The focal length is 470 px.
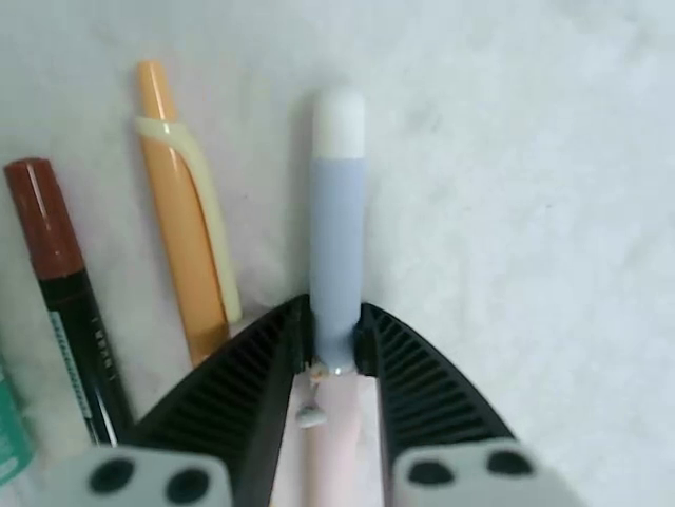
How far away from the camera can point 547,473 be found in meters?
0.076

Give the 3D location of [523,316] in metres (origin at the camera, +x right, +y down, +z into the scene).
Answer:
(0.051, 0.018, 0.140)

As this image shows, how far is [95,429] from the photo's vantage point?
138mm

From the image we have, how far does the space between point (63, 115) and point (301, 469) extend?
126mm

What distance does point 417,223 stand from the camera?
0.131m

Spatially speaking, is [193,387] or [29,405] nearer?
[193,387]

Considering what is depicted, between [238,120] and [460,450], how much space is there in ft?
0.299

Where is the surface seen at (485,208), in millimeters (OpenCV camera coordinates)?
(38, -12, 131)

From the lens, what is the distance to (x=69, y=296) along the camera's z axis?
0.126 metres

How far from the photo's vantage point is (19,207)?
118 mm

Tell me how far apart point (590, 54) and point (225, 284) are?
0.370 ft

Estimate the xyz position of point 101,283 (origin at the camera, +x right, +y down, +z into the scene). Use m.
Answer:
(-0.069, 0.008, 0.132)

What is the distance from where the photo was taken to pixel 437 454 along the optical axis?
7.9 centimetres

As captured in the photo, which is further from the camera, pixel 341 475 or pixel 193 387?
pixel 341 475

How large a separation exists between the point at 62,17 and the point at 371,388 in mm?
123

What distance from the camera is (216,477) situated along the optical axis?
0.074 m

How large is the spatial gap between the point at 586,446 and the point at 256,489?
0.378ft

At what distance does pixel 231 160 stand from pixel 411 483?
0.088m

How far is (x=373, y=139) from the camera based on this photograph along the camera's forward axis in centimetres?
12.4

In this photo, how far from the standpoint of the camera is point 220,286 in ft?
0.430

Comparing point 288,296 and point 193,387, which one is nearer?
point 193,387
